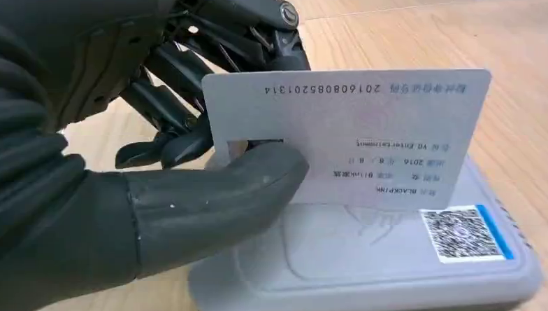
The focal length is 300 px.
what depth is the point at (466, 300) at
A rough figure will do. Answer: around 4 inches
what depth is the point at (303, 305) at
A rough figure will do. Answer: around 4 inches
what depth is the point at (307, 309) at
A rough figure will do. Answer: around 4 inches
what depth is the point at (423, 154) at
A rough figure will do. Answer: around 4 inches
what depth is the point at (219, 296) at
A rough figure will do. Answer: around 4 inches
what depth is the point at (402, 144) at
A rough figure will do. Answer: around 4 inches
